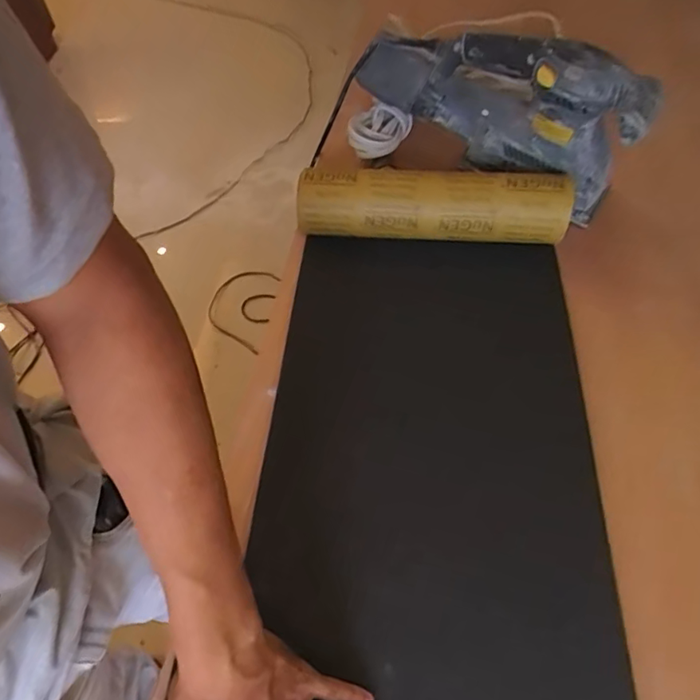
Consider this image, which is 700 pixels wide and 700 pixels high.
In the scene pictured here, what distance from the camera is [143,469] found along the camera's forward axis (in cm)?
28.0

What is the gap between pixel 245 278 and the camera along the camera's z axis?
1645mm

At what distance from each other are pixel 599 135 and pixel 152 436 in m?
0.545

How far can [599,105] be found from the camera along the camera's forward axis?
0.565 meters

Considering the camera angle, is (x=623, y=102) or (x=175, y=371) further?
(x=623, y=102)

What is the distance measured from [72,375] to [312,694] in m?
0.270

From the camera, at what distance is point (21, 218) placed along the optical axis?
20.1cm

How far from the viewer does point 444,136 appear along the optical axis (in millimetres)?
711

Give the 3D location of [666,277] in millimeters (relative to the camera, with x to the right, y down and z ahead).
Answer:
(330, -76, 577)

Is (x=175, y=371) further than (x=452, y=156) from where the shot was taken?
No

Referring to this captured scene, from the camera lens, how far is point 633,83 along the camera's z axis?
55.4cm

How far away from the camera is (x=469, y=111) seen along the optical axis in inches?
25.73

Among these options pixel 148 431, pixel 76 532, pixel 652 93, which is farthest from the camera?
pixel 652 93

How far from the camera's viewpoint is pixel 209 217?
188.3 centimetres

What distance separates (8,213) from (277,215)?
1.579 m

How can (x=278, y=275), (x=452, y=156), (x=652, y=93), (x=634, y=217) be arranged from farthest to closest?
(x=278, y=275), (x=452, y=156), (x=634, y=217), (x=652, y=93)

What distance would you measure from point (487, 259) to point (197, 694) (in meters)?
0.540

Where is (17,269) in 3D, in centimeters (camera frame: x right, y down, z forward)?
(-13.9, -3.3, 21.4)

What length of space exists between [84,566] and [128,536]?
0.202ft

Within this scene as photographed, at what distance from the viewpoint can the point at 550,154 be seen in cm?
62.0

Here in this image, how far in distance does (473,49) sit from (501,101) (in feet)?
0.281

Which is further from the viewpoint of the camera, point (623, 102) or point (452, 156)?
point (452, 156)

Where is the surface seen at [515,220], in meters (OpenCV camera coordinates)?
(0.180, -0.142, 0.599)
